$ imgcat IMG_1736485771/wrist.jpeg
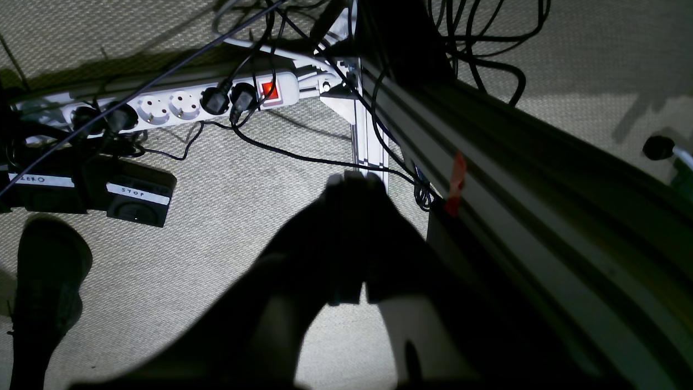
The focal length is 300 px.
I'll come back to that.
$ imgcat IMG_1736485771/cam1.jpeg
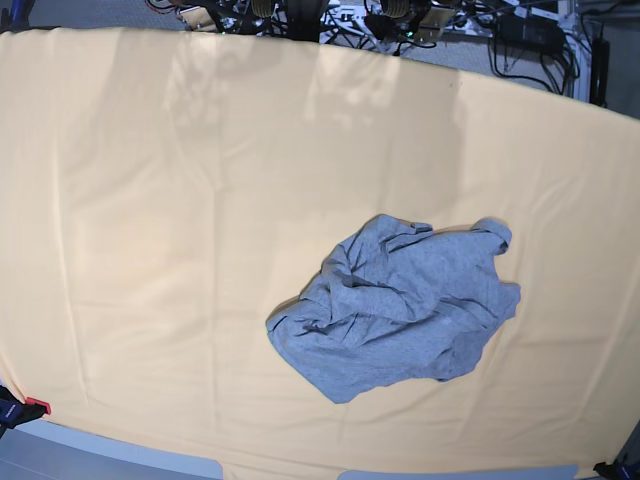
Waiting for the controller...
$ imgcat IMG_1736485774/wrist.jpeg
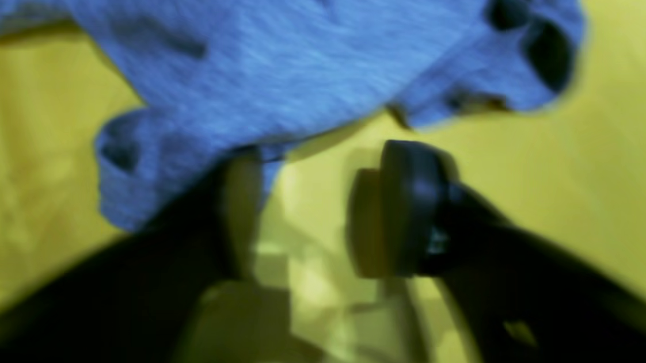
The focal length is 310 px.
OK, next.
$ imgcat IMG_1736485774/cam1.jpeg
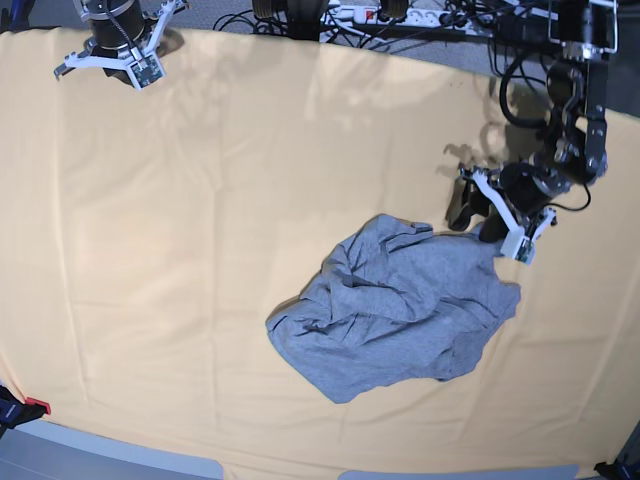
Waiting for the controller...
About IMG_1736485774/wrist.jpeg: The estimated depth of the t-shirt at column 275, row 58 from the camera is 5 inches.
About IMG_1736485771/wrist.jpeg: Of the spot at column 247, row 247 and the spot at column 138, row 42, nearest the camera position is the spot at column 138, row 42.
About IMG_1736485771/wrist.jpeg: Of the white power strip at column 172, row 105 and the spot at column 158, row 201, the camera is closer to the white power strip at column 172, row 105.
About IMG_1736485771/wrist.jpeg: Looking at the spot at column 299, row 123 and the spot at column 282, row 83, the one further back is the spot at column 299, row 123.
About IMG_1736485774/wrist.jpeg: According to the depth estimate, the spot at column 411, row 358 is 5 inches from the camera.
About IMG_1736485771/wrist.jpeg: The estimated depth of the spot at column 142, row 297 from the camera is 27 inches.
